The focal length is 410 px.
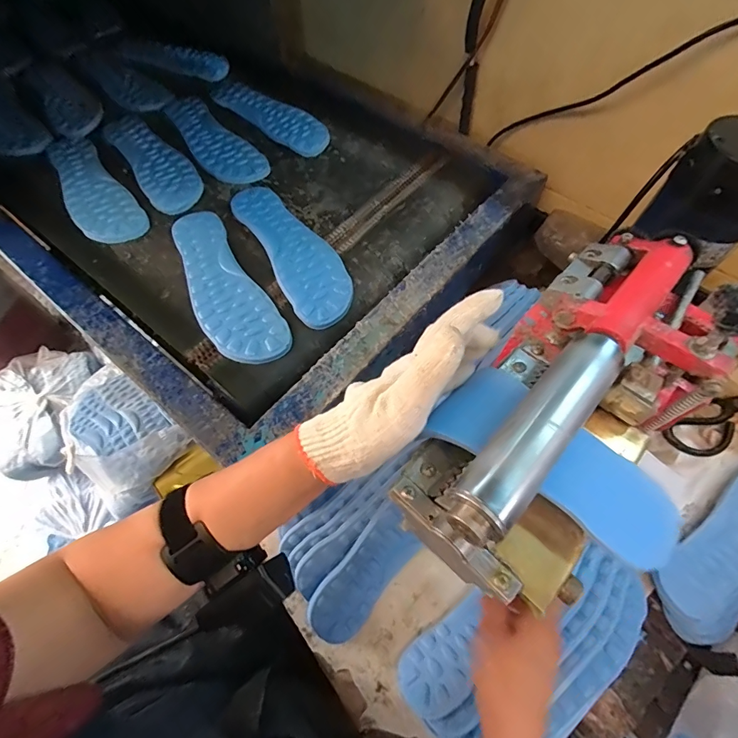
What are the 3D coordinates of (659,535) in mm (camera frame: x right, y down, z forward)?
(177, 102, 250)

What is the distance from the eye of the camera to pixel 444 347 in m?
0.227

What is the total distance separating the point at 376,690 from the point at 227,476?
0.918 feet

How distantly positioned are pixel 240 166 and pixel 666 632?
2.593 ft

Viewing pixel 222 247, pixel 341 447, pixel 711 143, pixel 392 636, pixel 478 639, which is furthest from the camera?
pixel 222 247

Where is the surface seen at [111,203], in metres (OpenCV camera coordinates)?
(-0.349, -0.225, 0.554)

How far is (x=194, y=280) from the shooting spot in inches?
19.55

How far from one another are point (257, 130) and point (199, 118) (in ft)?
0.389

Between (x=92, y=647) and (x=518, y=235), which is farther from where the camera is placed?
(x=518, y=235)

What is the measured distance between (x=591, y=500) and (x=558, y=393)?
6.9cm

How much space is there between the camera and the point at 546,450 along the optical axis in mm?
250

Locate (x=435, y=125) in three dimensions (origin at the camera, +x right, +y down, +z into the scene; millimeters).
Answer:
(110, -403, 677)

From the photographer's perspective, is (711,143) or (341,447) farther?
(711,143)

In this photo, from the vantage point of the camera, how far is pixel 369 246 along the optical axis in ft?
1.758

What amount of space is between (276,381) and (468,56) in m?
0.537

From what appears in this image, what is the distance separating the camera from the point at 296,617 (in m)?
0.423

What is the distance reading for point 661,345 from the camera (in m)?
0.297

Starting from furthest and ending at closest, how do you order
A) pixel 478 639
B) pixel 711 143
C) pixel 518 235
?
1. pixel 518 235
2. pixel 711 143
3. pixel 478 639

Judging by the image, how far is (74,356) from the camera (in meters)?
1.008

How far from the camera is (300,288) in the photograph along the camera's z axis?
1.592 ft

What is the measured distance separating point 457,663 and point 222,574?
24.2 cm

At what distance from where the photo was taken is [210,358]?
0.450 metres

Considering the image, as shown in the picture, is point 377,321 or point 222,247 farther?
point 222,247
